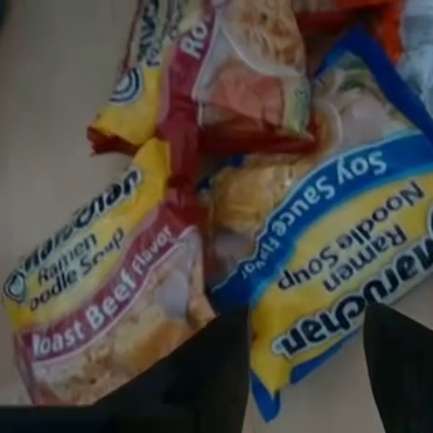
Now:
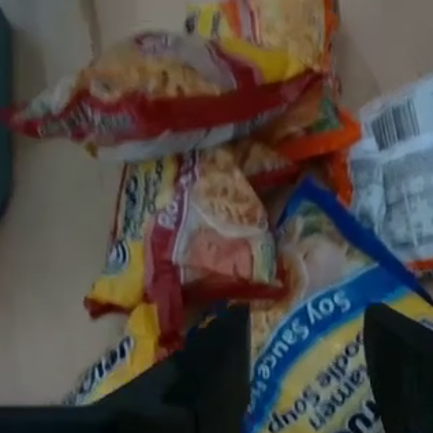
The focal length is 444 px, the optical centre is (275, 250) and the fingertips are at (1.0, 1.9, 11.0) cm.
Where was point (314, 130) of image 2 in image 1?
out of view
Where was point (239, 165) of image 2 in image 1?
out of view
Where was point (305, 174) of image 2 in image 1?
[352, 24]
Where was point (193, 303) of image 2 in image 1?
[208, 153]
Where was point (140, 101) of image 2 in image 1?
out of view
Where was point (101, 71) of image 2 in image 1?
out of view
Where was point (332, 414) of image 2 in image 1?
[349, 277]
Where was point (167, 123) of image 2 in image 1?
out of view
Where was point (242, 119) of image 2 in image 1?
out of view
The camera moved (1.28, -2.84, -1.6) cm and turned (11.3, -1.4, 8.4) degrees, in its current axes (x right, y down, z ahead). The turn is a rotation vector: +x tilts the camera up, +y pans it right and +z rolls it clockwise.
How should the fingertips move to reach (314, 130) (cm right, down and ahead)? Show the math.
Same point in image 1: out of view, so can't triangulate
Depth by eye ≈ 25.1 cm
Right of the camera = (x - centre x) × depth / focal length = (314 - 275) × 25.1 / 444 = 2.2 cm
Down from the camera = (y - centre y) × depth / focal length = (130 - 250) × 25.1 / 444 = -6.8 cm
From the fingertips = (right, down, depth) - fingertips = (2.2, -6.8, 25.1) - (1.0, 1.9, 11.0) = (1.2, -8.7, 14.1) cm
Would the fingertips close on that exact spot? no
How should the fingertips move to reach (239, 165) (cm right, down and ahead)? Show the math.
Same point in image 1: out of view, so can't triangulate
Depth by eye ≈ 21.9 cm
Right of the camera = (x - centre x) × depth / focal length = (239 - 275) × 21.9 / 444 = -1.8 cm
Down from the camera = (y - centre y) × depth / focal length = (165 - 250) × 21.9 / 444 = -4.2 cm
From the fingertips = (right, down, depth) - fingertips = (-1.8, -4.2, 21.9) - (1.0, 1.9, 11.0) = (-2.8, -6.1, 10.9) cm
Would the fingertips close on that exact spot? no
